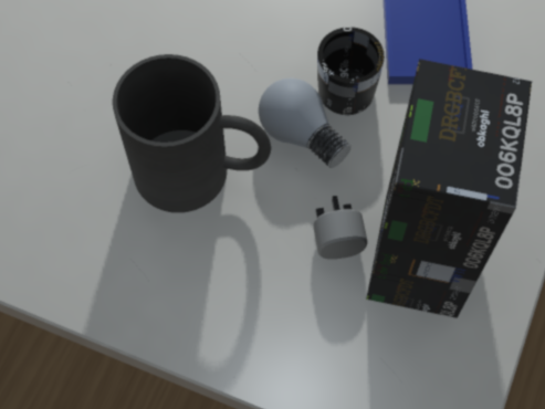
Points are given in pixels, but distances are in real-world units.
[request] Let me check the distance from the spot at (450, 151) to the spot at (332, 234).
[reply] 17.6 centimeters.
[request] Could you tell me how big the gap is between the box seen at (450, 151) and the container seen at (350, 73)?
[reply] 7.8 centimeters.
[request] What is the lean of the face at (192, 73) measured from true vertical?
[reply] 0°.
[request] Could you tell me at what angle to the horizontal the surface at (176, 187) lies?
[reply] 90°.
